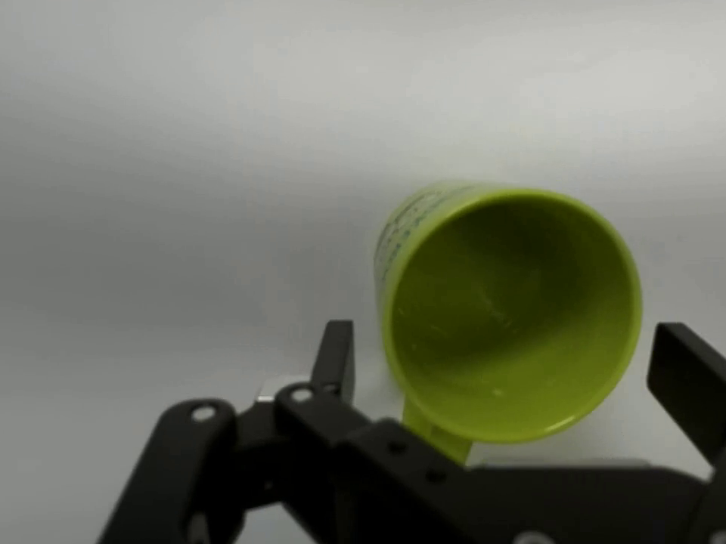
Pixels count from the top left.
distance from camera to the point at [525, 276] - 26.1 cm
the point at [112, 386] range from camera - 27.2 cm
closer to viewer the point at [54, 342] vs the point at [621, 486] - the point at [621, 486]
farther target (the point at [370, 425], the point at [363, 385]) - the point at [363, 385]
